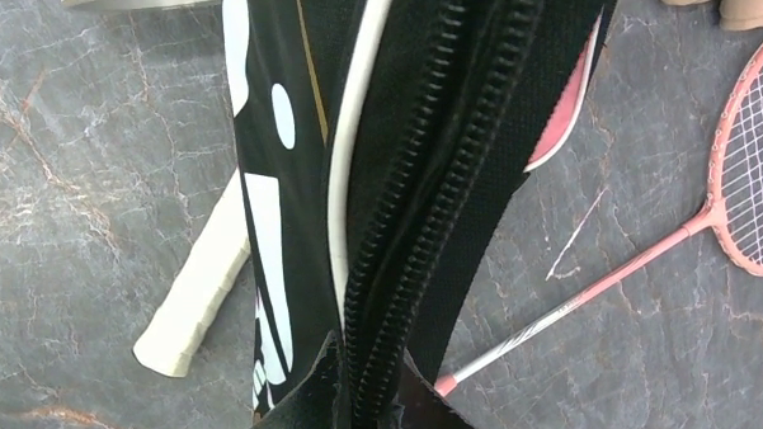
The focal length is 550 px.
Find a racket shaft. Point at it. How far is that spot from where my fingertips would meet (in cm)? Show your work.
Where the fingertips would meet: at (367, 340), depth ≈ 15.0 cm
Racket shaft: at (168, 343), depth ≈ 27.2 cm
Forward = object depth - fingertip depth = 27.2 - 15.0 = 12.2 cm
Right of the fingertips ≈ -10.0 cm
Down from the fingertips ≈ 1.5 cm
Total distance = √(forward² + right² + down²) = √(12.2² + (-10.0)² + 1.5²) = 15.8 cm
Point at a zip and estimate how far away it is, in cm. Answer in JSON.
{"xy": [485, 15], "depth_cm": 6.8}
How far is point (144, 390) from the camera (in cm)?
30.3
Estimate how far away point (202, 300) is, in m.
0.273
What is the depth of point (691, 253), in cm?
38.2
